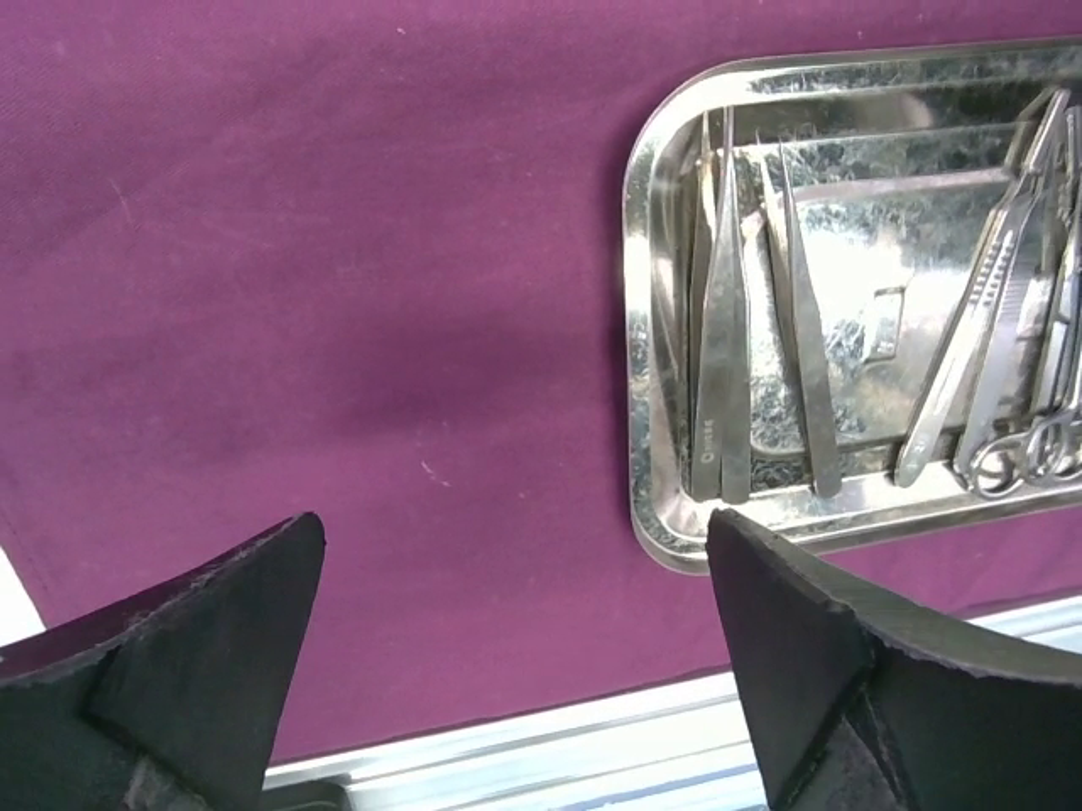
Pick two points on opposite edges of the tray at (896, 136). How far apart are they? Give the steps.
True span ≈ 17.1 cm
Edges: (849, 54), (864, 541)
Span in pixels = sqrt((864 - 849)^2 + (541 - 54)^2) = 487 px
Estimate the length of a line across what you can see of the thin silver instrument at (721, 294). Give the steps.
True span ≈ 11.0 cm
Edges: (721, 173), (721, 495)
Span in pixels = 495 - 173 = 322 px
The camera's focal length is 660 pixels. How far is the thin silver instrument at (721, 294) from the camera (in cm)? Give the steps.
Depth = focal length * true span / span in pixels = 660 * 11.0 / 322 = 22.5 cm
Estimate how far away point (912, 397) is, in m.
0.239
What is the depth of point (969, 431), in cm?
24.7
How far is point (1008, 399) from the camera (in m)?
0.245
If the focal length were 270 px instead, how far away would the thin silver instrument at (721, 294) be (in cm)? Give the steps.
Depth = focal length * true span / span in pixels = 270 * 11.0 / 322 = 9.2 cm
